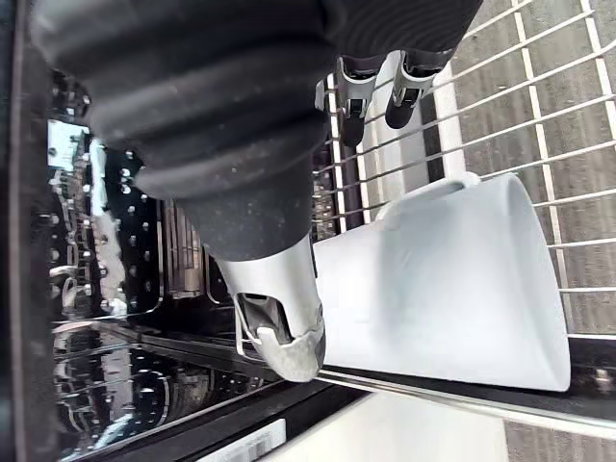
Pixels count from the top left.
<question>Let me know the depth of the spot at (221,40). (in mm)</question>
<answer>45 millimetres</answer>
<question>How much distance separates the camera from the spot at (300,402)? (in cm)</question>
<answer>25.4 centimetres</answer>
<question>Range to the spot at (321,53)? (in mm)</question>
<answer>56 millimetres</answer>
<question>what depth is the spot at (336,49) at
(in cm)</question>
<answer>6.6 centimetres</answer>
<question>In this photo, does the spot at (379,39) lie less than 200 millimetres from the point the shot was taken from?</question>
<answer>Yes</answer>
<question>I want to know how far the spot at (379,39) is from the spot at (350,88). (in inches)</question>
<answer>3.3 inches</answer>
